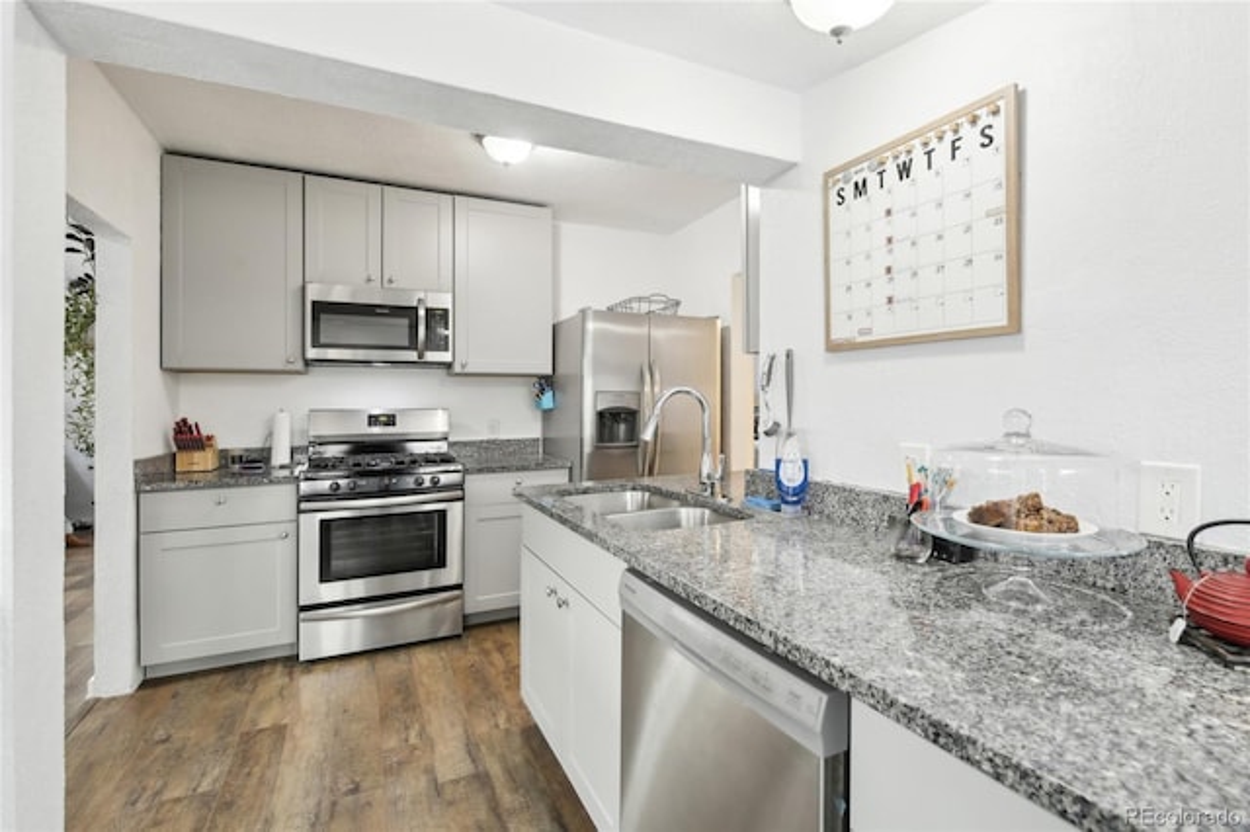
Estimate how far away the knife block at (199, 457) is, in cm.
285.2
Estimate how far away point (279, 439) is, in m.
3.069
